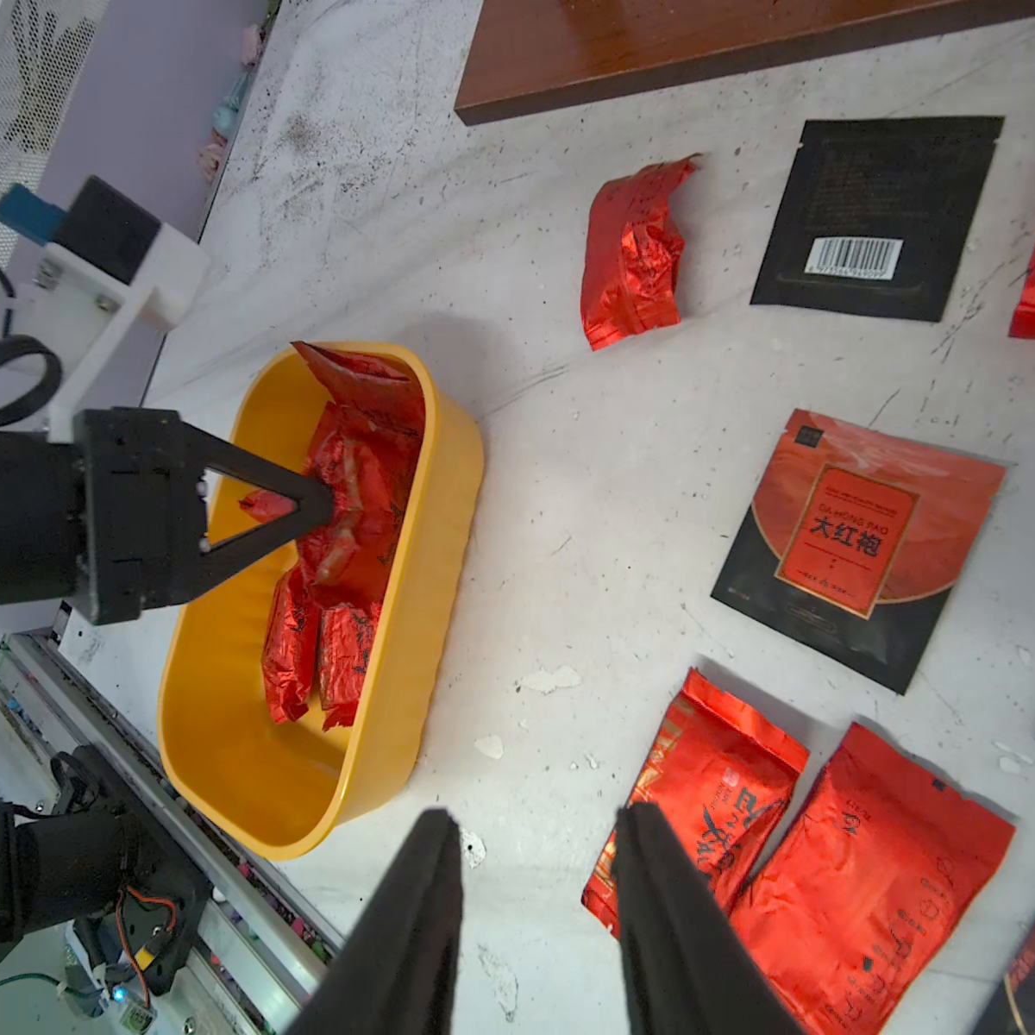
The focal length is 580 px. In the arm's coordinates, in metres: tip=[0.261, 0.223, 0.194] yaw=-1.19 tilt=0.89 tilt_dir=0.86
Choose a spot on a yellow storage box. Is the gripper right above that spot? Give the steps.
Yellow storage box: pixel (280, 781)
Spot straight below the gripper: (739, 756)
Gap right in the image ~ -0.256 m
Gap up in the image ~ -0.024 m
Image right, in the arm's axes = (cos(yaw), sin(yaw)) = (cos(-1.19), sin(-1.19)) = (0.372, -0.928)
Image up, in the arm's axes = (-sin(yaw), cos(yaw)) = (0.928, 0.372)
Move = gap right * image right + gap up * image up = -0.256 * (0.372, -0.928) + (-0.024) * (0.928, 0.372) = (-0.118, 0.229) m
New position = tip + move = (0.261, 0.223) + (-0.118, 0.229) = (0.143, 0.452) m
Length of the move = sqrt((-0.118)**2 + 0.229**2) = 0.258 m
Lined up (within 0.02 m)? 0.258 >= 0.02, so no
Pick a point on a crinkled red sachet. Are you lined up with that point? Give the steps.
Crinkled red sachet: pixel (637, 246)
Spot straight below the gripper: (739, 756)
Gap right in the image ~ -0.022 m
Gap up in the image ~ 0.217 m
Image right, in the arm's axes = (cos(yaw), sin(yaw)) = (cos(-1.19), sin(-1.19)) = (0.372, -0.928)
Image up, in the arm's axes = (-sin(yaw), cos(yaw)) = (0.928, 0.372)
Move = gap right * image right + gap up * image up = -0.022 * (0.372, -0.928) + 0.217 * (0.928, 0.372) = (0.193, 0.101) m
New position = tip + move = (0.261, 0.223) + (0.193, 0.101) = (0.454, 0.324) m
Length of the move = sqrt(0.193**2 + 0.101**2) = 0.218 m
Lined up (within 0.02 m)? 0.218 >= 0.02, so no
